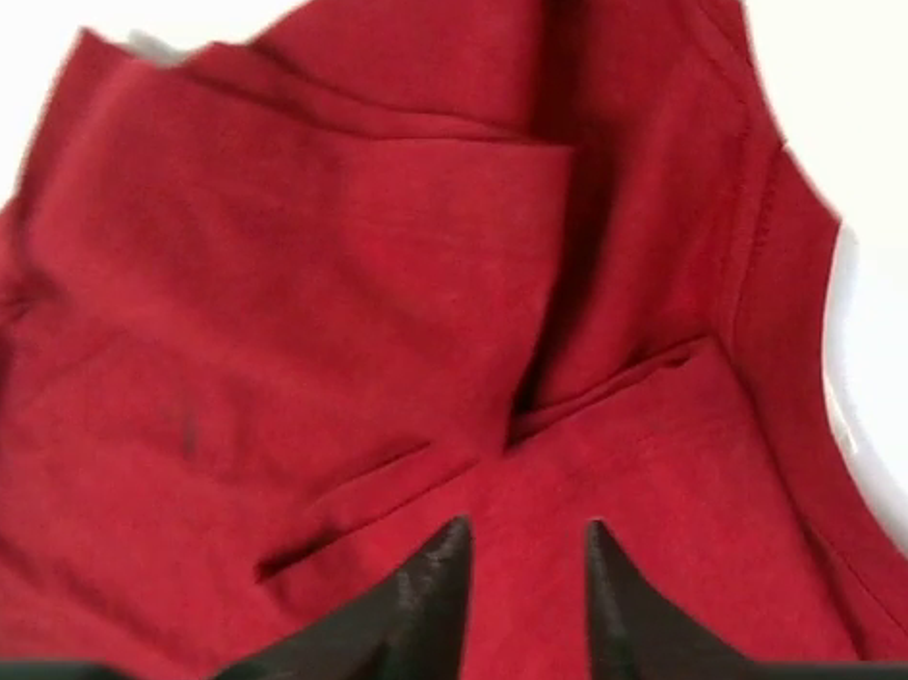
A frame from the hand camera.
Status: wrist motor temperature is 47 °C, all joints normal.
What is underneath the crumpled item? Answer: A white surface
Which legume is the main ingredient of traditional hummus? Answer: Chickpeas
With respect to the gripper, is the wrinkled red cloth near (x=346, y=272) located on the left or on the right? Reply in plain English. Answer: The lateral correction needed for the wrinkled red cloth near (x=346, y=272) is to the left.
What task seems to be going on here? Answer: A gripper seems to be about to grasp or fold a piece of red fabric.
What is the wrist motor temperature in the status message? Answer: 47 °C
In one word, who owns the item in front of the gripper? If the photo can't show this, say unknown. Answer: Unknown
